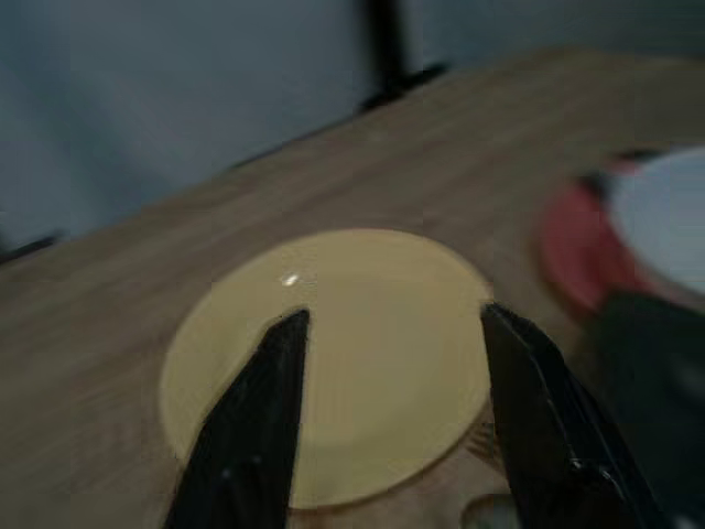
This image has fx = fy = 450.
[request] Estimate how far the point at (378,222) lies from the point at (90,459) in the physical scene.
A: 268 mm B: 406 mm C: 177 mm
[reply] A
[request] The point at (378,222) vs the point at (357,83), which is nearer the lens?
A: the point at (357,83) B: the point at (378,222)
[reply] B
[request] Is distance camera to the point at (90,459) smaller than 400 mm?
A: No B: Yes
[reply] B
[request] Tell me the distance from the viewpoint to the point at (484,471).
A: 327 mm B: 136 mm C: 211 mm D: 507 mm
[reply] C
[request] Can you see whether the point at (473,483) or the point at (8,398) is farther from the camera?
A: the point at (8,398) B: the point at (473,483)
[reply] A
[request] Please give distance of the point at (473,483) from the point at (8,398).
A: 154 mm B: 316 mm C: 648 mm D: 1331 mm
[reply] B
